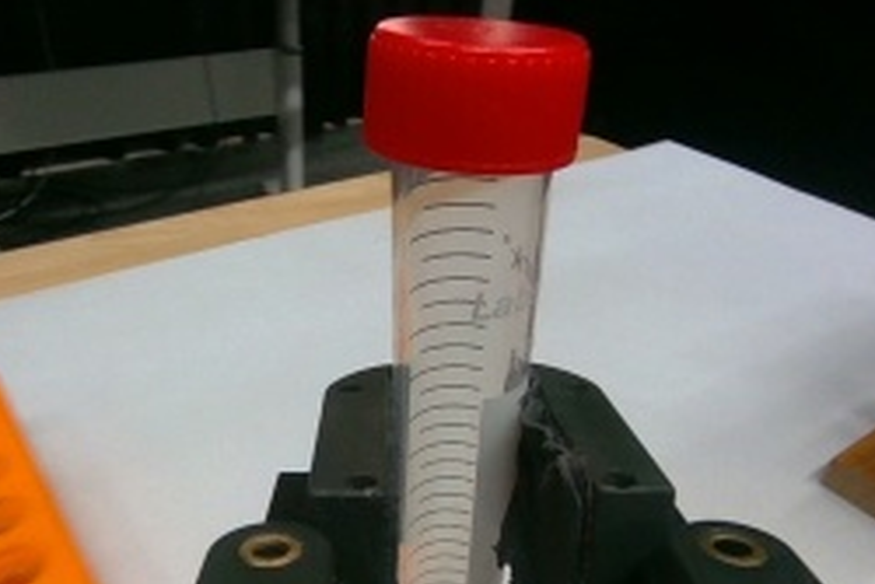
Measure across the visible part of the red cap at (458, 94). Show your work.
True size ≈ 2.0 cm
Edges: (369, 86), (581, 105)
Size in pixels = √((581 - 369)² + (105 - 86)²) = 213 px
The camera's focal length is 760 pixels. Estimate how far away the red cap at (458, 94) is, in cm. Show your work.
Depth = focal length · true size / size in pixels = 760 · 2.0 / 213 = 7.1 cm
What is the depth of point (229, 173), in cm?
217.2
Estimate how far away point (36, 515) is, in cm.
22.1
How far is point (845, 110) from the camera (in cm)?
98.9
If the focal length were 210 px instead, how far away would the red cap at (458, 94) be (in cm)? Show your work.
Depth = focal length · true size / size in pixels = 210 · 2.0 / 213 = 2.0 cm
